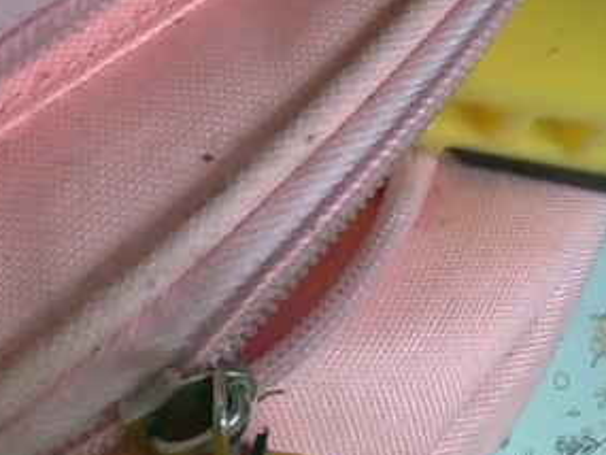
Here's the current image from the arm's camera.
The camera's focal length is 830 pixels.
Of the point at (466,222) and the point at (203,354), the shallower in depth is the point at (203,354).
Of the point at (517,451) and the point at (385,9), the shallower in depth is the point at (385,9).
Of the point at (211,388) and the point at (543,139), the shallower in depth is the point at (211,388).
The camera depth at the point at (528,173) is 118mm.
The real-world distance between the point at (211,388) and the point at (203,354) is approximately 4mm.
